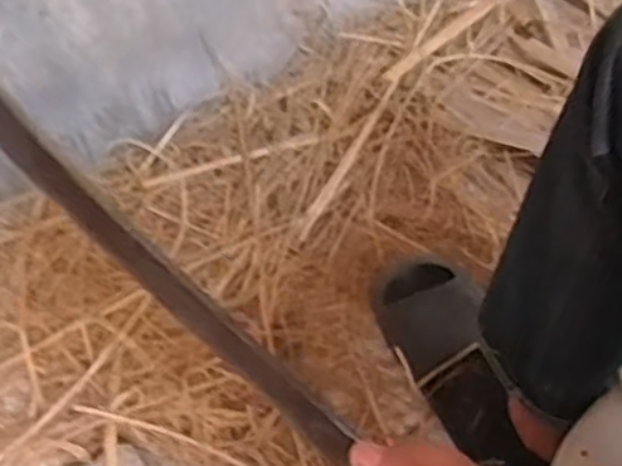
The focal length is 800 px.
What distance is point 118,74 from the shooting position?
0.908 meters

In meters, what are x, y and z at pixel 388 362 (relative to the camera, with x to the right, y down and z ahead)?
(0.089, 0.148, 0.905)

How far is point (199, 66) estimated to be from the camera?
98.5 centimetres

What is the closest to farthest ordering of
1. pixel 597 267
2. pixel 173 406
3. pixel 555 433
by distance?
1. pixel 597 267
2. pixel 555 433
3. pixel 173 406

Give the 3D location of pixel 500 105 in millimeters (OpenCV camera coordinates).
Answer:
(237, -159, 991)

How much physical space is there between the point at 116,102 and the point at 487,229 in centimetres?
45.4

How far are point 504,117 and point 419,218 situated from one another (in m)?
0.161

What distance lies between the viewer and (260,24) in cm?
100.4

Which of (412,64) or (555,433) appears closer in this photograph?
(555,433)

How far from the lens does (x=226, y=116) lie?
1.015 m

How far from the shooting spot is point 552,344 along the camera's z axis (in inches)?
25.03

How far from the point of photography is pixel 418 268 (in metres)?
0.888

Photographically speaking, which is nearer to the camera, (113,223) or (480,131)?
(113,223)

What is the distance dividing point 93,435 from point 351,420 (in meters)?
0.283

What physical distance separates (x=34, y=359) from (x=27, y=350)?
0.041 ft

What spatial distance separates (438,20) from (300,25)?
0.627ft

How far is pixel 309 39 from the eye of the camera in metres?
1.071

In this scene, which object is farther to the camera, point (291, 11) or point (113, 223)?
point (291, 11)

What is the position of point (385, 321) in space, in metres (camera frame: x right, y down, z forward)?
(0.083, 0.099, 0.879)

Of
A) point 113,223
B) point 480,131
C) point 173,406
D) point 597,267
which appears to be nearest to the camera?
point 113,223

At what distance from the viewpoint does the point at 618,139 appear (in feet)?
1.645

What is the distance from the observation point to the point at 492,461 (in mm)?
757

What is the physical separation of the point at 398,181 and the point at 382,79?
5.04 inches
